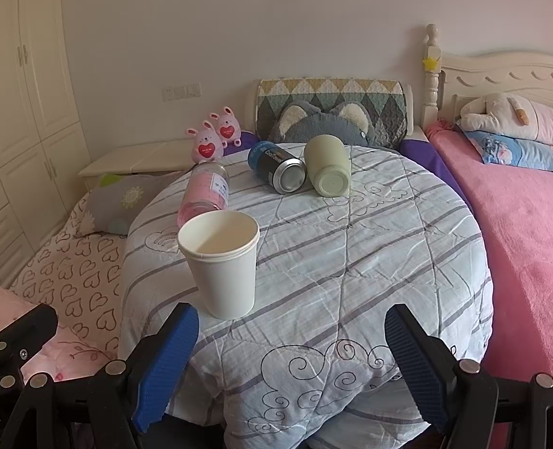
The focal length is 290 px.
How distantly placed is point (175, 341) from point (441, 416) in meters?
0.088

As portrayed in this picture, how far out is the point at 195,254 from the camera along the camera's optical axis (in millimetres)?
232

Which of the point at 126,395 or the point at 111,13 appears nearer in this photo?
the point at 126,395

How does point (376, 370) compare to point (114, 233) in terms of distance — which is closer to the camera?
point (376, 370)

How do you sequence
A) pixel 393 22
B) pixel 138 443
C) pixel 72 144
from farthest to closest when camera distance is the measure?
pixel 72 144 → pixel 393 22 → pixel 138 443

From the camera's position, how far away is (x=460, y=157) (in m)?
0.944

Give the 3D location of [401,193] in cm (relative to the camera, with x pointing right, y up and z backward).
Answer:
(21.0, 5.3, -46.4)

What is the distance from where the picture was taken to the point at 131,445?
0.046 metres

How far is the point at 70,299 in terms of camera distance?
2.957 ft

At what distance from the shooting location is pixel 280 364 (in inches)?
9.77

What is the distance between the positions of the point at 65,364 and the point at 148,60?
1.587m

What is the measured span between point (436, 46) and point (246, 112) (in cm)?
94.3

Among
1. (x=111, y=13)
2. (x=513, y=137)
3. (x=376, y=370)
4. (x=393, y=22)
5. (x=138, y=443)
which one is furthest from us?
(x=111, y=13)

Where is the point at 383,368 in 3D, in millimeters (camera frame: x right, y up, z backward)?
(100, -136, -241)

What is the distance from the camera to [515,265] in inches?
19.27

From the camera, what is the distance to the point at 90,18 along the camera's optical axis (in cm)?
127.0

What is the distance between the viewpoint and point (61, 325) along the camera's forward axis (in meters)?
0.612

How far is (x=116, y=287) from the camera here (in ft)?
3.104

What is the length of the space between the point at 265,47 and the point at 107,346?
1419 mm

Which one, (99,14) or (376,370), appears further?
(99,14)

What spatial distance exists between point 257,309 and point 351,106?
103.3 centimetres

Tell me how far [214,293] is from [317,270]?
126mm

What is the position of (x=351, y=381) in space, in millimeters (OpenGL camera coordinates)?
(70, -149, -245)
